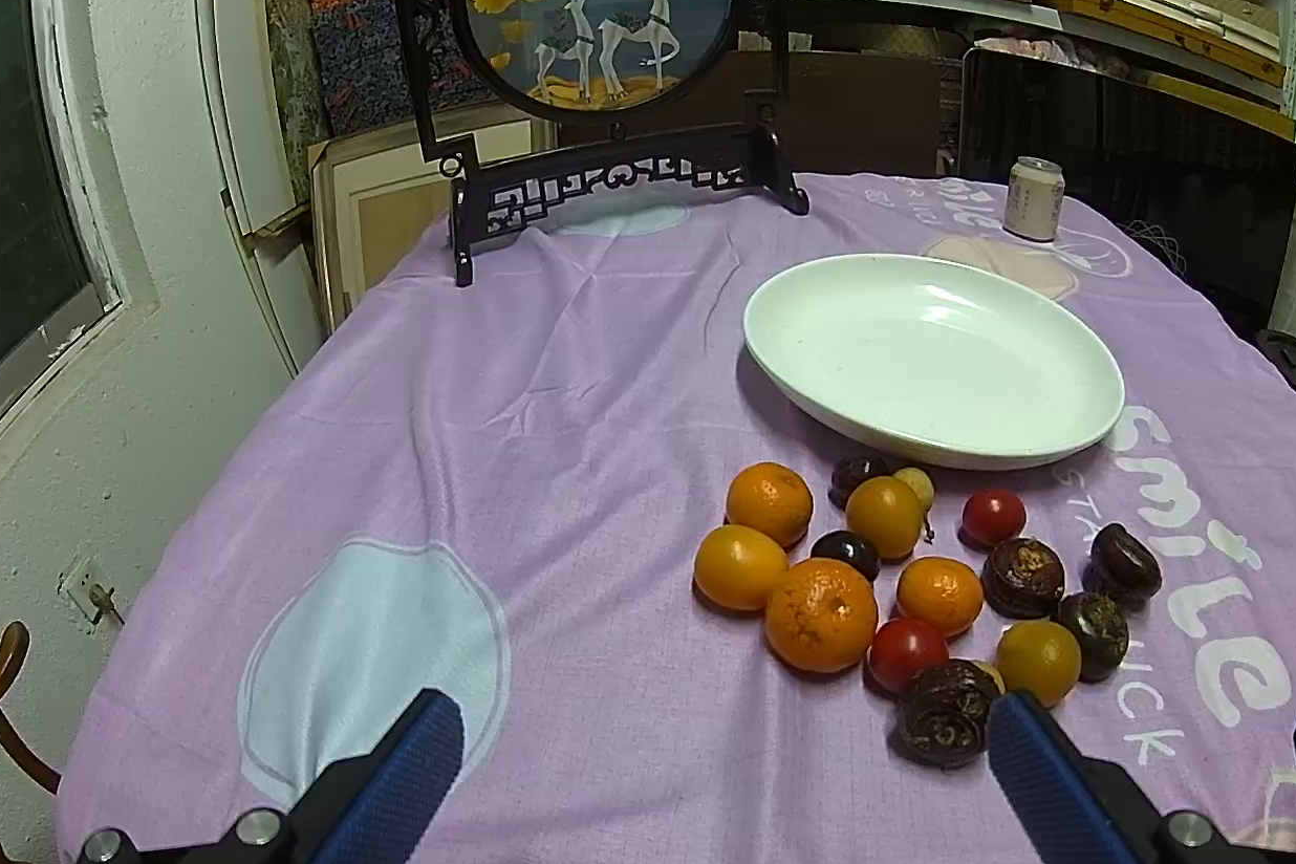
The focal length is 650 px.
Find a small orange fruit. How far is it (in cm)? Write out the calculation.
Pixel: (818, 617)
Edge pixels: (803, 671), (839, 562)
Size in the image = √((839 - 803)² + (671 - 562)²) = 115 px
Physical size ≈ 4.4 cm
Distance = focal length · physical size / size in the image = 650 · 4.4 / 115 = 24.9 cm
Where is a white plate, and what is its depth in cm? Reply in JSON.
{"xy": [929, 361], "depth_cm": 41.5}
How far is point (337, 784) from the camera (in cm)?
7.4
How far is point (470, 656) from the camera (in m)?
0.26
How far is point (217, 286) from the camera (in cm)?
101.8
